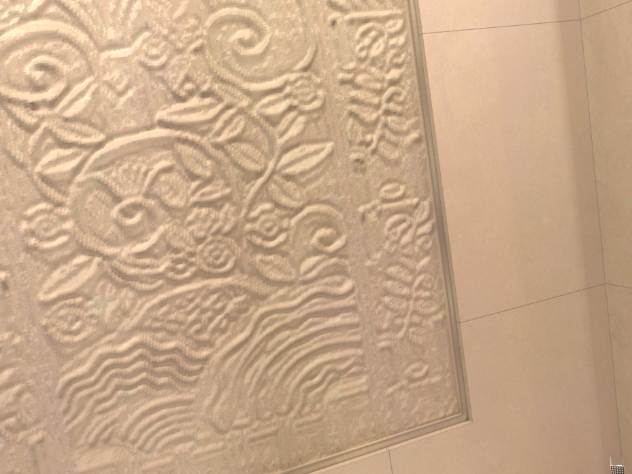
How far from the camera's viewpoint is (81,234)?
3.67ft

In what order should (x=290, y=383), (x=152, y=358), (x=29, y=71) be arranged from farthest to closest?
(x=290, y=383)
(x=152, y=358)
(x=29, y=71)

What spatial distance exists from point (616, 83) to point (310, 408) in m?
0.99

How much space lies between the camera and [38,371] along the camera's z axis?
3.64 feet

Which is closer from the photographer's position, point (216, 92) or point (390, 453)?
point (216, 92)

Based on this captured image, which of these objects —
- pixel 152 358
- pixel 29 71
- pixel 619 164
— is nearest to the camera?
pixel 29 71

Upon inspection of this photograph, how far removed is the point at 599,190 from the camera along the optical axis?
1454 millimetres

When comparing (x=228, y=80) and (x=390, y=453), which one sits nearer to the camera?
(x=228, y=80)

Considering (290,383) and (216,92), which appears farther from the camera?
(290,383)

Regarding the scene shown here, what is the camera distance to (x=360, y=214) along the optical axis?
1290mm

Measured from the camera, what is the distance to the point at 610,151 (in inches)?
55.1

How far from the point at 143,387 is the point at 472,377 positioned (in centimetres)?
73

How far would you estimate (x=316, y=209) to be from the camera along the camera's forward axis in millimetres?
1259

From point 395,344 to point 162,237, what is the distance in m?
0.56

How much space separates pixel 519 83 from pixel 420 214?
1.25 ft

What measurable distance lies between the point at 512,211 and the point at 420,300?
11.8 inches

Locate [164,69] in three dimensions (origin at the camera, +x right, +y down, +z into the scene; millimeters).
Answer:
(-284, -316, 1147)

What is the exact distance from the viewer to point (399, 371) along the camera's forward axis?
4.42ft

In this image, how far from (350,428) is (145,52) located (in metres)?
0.88

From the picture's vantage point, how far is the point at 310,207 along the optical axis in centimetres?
126

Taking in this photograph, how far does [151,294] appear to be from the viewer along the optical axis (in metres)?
1.17

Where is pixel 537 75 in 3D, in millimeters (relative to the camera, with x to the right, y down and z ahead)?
(511, -371, 1384)

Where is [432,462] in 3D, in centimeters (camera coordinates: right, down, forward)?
(26, 51, 136)
